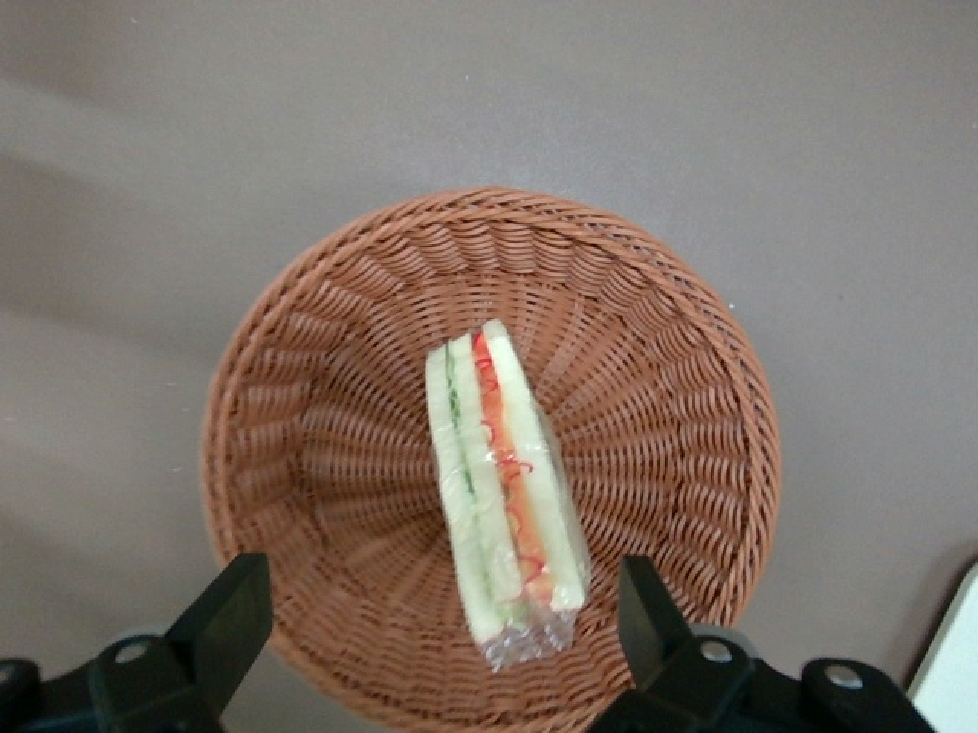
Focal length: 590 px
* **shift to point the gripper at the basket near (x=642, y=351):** right by 9.6cm and up by 3.7cm
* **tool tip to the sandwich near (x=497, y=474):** 9.2cm
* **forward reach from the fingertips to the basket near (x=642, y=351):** 17.4cm
